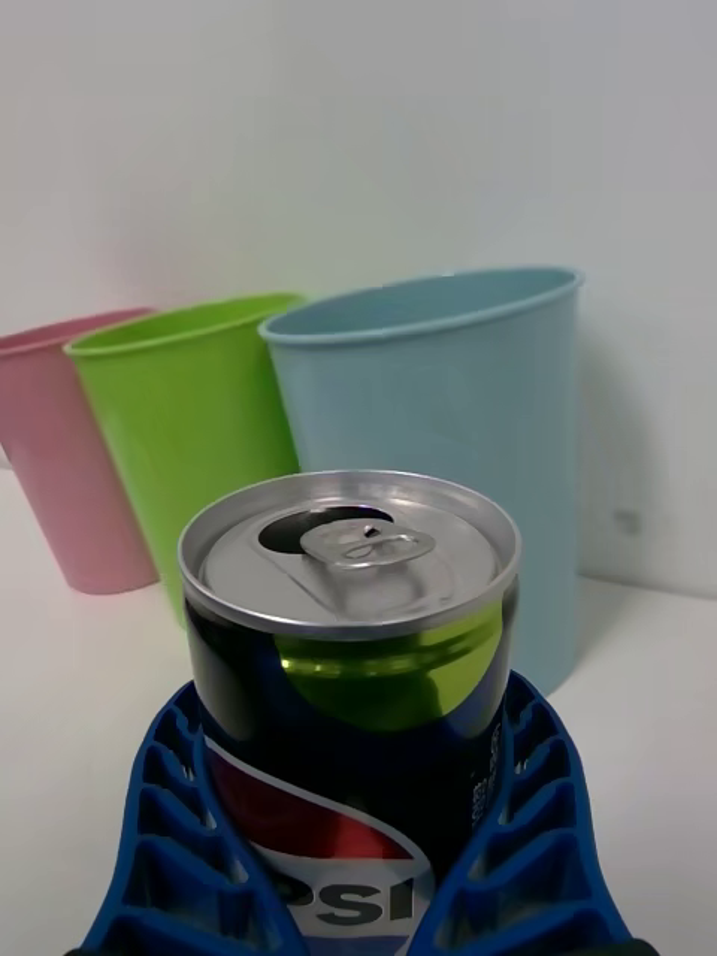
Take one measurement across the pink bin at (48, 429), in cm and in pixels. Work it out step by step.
Real span: about 25.3 cm
Edge pixels: (73, 320), (80, 590)
Apparent span = sqrt((80 - 73)^2 + (590 - 320)^2) = 270 px
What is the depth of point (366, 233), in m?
0.404
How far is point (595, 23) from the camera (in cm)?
29.0
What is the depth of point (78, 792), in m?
0.327
